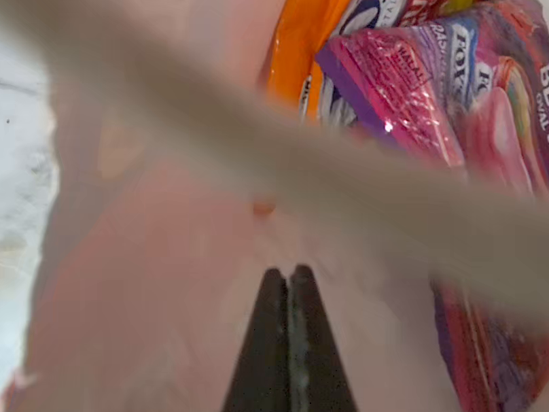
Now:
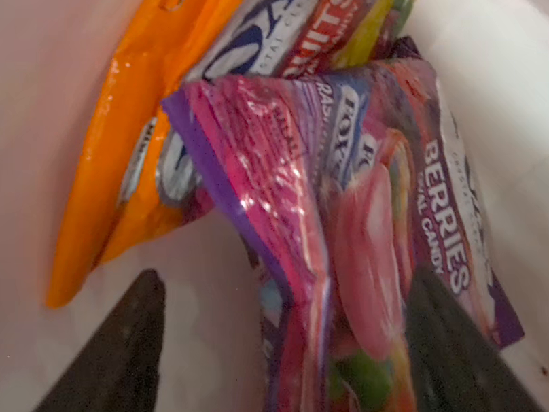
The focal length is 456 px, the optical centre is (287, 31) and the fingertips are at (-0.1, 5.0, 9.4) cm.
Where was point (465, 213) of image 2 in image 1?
out of view
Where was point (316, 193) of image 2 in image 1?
[445, 111]
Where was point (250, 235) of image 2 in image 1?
[396, 148]
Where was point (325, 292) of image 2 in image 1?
[465, 184]
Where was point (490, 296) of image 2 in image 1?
out of view
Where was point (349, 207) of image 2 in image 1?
[475, 124]
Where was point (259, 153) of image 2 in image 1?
[394, 84]
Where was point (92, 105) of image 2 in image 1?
[267, 70]
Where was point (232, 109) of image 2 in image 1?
[366, 54]
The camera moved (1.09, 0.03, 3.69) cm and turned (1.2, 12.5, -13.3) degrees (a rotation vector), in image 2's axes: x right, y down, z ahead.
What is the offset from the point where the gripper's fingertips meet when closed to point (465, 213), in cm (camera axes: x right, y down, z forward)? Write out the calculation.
Same point in image 1: out of view, so can't triangulate
Estimated depth ~ 17.8 cm
Right of the camera ~ 7.0 cm
Down from the camera ~ 6.7 cm
Offset = (right, down, depth) - fingertips = (7.0, 6.7, 17.8) - (-0.1, 5.0, 9.4) = (7.1, 1.7, 8.4) cm
Would closing now pinch that exact spot? no
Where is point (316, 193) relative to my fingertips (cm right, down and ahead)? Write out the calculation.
Same point in image 1: (445, 111)
Lens distortion: small, but non-square pixels can throw off triangulation
Estimated depth ~ 12.6 cm
Right of the camera ~ 0.8 cm
Down from the camera ~ 4.2 cm
Offset = (right, down, depth) - fingertips = (0.8, 4.2, 12.6) - (-0.1, 5.0, 9.4) = (0.9, -0.8, 3.2) cm
Would closing now pinch that exact spot? no
